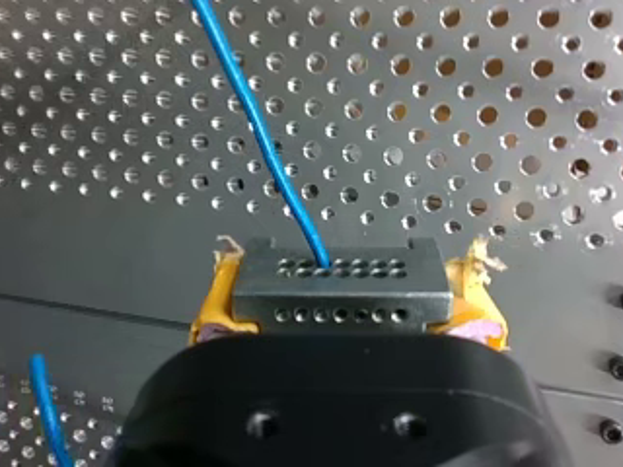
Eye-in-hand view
[request] What's the depth to the point at [30, 158]?
[reply] 34.0 cm
[request] How far away does the point at [146, 436] sit from the point where this was shot?
[reply] 7.3 cm
[request] Tell me the distance from the camera to the point at [174, 300].
[reply] 32.6 cm
[request] How far apart, point to point, are the point at [345, 339] and the point at [174, 300]?
[reply] 25.2 cm
[request] What's the camera depth reading for the point at [370, 253]?
[reply] 12.5 cm
[request] Tell me: the point at [398, 106] or the point at [345, 339], which is nearer the camera?
[reply] the point at [345, 339]
[request] how far away is the point at [146, 436] from the point at [398, 106]
[reply] 22.1 cm
[request] Estimate the camera's range to the point at [41, 96].
[reply] 33.0 cm
